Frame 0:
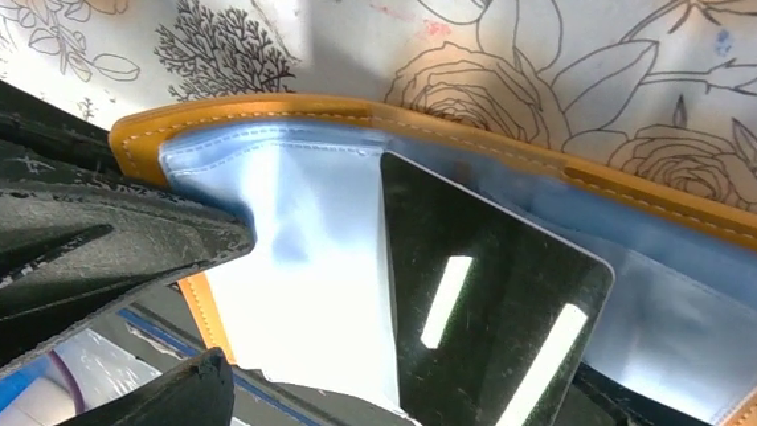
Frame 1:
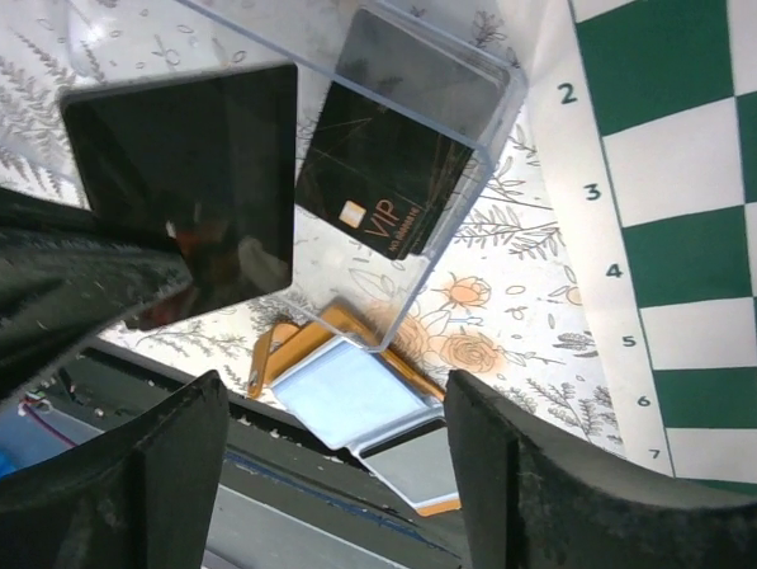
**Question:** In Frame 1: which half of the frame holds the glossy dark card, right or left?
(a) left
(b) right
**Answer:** (a)

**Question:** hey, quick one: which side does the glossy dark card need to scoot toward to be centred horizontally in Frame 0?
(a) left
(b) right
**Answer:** (a)

